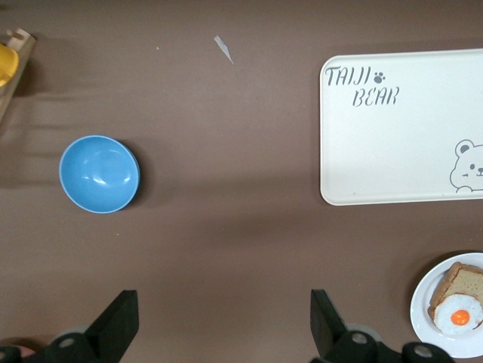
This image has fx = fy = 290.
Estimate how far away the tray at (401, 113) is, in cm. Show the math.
Physical span ≈ 26.6 cm
Edges: (398, 53), (405, 201)
Span in pixels = √((405 - 398)² + (201 - 53)²) = 148 px
Distance = focal length · physical span / span in pixels = 290 · 26.6 / 148 = 52.1 cm
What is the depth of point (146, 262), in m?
0.574
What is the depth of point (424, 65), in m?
0.508
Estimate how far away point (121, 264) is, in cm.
57.4
